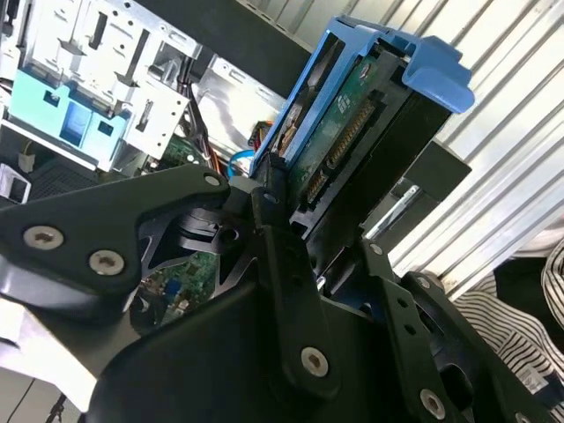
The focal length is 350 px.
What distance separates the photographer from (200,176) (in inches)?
4.26

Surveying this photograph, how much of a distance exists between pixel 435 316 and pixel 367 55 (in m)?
0.089

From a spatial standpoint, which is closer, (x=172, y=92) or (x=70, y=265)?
(x=70, y=265)

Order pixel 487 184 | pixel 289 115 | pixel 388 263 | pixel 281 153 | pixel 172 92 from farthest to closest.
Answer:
pixel 487 184
pixel 172 92
pixel 289 115
pixel 281 153
pixel 388 263

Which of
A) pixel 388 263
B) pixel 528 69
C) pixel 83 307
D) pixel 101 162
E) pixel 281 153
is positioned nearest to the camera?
pixel 83 307

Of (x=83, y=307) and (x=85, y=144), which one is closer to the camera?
(x=83, y=307)

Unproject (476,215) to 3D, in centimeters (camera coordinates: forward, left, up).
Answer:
(50.0, -28.2, -0.8)

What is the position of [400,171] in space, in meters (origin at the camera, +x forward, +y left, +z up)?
(0.115, -0.040, 0.013)

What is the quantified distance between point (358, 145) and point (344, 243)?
3.6 centimetres

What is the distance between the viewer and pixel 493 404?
0.264 ft

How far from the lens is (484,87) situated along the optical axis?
0.411 meters

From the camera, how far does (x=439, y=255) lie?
1.772ft

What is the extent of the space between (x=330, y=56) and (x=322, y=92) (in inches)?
1.21

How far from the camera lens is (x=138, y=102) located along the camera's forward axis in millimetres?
270

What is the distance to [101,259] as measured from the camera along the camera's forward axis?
6.7 cm

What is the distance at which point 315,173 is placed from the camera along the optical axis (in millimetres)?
124

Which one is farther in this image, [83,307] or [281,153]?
[281,153]

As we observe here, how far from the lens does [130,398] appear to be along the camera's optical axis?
0.051 metres

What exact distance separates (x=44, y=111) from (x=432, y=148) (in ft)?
0.987

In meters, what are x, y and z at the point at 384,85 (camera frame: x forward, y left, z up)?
(0.107, -0.032, 0.038)

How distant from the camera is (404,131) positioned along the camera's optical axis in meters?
0.109

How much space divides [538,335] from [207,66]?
917mm

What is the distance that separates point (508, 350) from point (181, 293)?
76.6 centimetres
